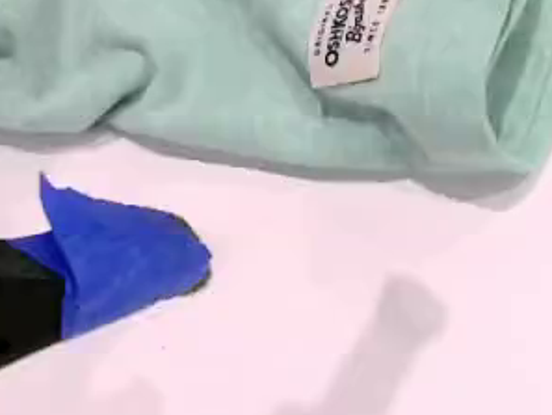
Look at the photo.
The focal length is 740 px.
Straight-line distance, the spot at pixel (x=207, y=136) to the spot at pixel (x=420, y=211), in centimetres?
6.3

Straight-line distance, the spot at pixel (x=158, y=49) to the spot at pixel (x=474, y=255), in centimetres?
10.2

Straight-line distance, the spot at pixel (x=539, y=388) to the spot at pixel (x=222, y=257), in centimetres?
8.8

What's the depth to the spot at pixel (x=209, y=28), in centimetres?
20.8

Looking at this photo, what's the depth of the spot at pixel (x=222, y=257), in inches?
7.9

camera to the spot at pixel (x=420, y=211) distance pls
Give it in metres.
0.181

